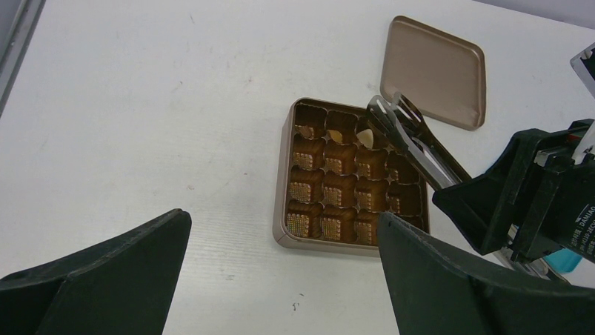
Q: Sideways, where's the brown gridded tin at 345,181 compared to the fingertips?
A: About 7.4 centimetres right.
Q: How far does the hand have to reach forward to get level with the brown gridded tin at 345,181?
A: Estimated 18.9 centimetres.
